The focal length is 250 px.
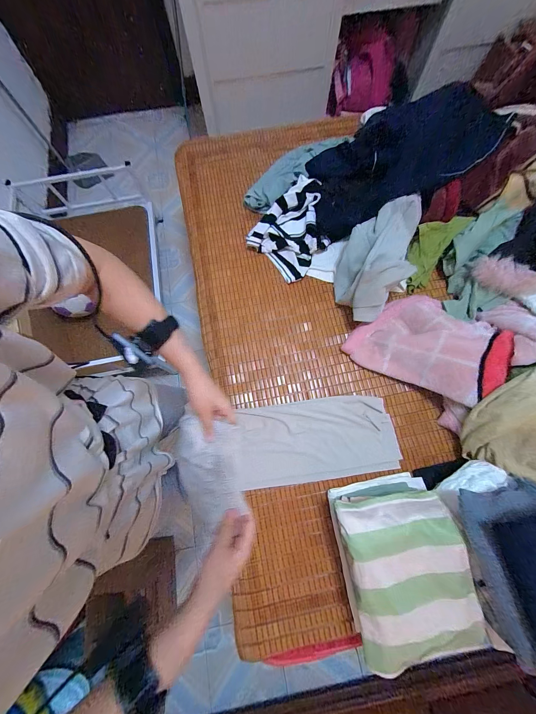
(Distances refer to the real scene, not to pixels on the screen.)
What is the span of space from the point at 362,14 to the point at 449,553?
7.994ft

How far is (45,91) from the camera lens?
5.089 ft

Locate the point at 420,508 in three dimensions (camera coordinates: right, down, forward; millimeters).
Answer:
(356, 352, 590)

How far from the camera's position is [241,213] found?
97.8 centimetres

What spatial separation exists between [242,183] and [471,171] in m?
0.804

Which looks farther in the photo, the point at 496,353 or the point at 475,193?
the point at 475,193

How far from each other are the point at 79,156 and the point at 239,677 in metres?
3.015

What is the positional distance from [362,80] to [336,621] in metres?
2.841

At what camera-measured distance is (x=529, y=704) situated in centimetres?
81.7

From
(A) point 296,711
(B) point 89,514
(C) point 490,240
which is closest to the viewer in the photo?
(B) point 89,514

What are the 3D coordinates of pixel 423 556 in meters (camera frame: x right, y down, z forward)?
(0.334, 0.429, 0.544)

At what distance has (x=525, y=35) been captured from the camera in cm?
142.6

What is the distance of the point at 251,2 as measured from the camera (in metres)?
1.152

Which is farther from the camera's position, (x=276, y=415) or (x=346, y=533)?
(x=276, y=415)

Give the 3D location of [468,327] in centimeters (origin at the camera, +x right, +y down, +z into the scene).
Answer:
(57.1, -8.4, 72.4)

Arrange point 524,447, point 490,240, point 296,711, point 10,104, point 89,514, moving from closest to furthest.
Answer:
1. point 89,514
2. point 524,447
3. point 490,240
4. point 296,711
5. point 10,104

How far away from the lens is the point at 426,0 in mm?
1387

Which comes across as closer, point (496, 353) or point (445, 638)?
point (445, 638)

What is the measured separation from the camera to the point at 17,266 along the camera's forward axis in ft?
0.725

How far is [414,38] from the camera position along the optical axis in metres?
1.558

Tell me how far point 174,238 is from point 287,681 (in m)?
2.219

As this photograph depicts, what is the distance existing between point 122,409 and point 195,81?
85.34 inches

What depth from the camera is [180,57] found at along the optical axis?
1.440 metres
